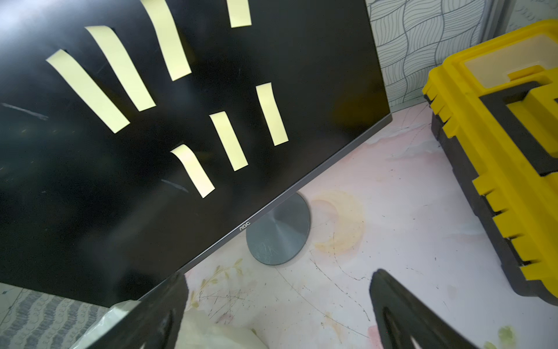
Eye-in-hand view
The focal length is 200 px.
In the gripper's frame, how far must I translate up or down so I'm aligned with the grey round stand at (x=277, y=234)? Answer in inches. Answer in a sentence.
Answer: Go 11.2 in down.
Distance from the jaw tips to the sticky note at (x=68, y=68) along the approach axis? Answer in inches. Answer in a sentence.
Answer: I'd say 5.7 in.
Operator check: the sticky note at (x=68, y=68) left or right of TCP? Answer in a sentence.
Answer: I'd say left.
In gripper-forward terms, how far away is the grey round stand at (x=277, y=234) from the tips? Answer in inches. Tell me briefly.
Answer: Close to 13.2 in.
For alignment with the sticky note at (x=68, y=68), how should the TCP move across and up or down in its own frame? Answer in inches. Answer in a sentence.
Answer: Shift 7.9 in left and 3.4 in up.
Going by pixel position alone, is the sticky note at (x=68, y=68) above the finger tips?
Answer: Yes.
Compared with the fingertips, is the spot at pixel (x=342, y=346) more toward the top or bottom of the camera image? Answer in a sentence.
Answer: The spot at pixel (x=342, y=346) is closer to the bottom edge than the fingertips.
